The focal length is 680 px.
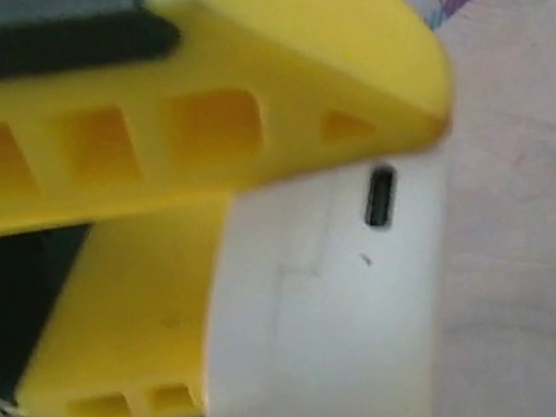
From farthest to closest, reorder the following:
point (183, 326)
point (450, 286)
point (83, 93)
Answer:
point (450, 286) → point (183, 326) → point (83, 93)

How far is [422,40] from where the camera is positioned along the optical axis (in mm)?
83

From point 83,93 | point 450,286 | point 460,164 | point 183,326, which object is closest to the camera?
point 83,93

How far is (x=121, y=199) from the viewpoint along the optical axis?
0.072 metres

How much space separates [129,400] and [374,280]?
4.4 centimetres

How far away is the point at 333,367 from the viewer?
2.76 inches

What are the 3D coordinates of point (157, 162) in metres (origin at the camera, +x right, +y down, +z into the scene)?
(-0.012, -0.005, 0.071)

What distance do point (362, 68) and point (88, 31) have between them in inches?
1.11

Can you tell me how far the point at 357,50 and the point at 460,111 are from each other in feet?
1.577

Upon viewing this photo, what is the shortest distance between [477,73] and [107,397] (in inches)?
20.22

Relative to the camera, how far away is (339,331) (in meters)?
0.071

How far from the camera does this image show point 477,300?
1.247ft

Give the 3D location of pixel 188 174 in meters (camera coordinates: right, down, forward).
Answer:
(-0.010, -0.003, 0.073)

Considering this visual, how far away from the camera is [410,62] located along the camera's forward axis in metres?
0.079

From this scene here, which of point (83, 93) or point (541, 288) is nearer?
point (83, 93)

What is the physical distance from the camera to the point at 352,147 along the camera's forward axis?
7.6 centimetres

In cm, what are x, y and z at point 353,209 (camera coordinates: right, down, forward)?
(0.8, 0.0, 7.5)

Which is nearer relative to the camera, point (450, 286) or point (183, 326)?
point (183, 326)

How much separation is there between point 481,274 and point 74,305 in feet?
1.072

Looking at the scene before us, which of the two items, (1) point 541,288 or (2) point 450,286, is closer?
(1) point 541,288

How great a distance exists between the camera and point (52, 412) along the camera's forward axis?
0.319 ft

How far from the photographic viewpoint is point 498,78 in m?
0.538
